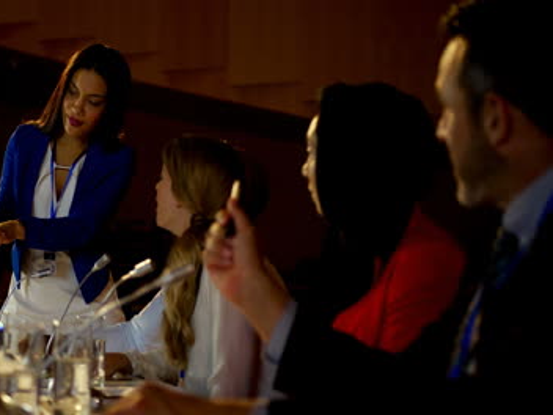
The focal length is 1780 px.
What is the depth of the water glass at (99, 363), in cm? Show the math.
Opposite edges: (99, 339), (98, 388)
Actual size ~ 9.4 cm
Size in pixels = sqrt((99 - 98)**2 + (388 - 339)**2) = 49 px
Depth = focal length * actual size / size in pixels = 1780 * 9.4 / 49 = 341.5 cm
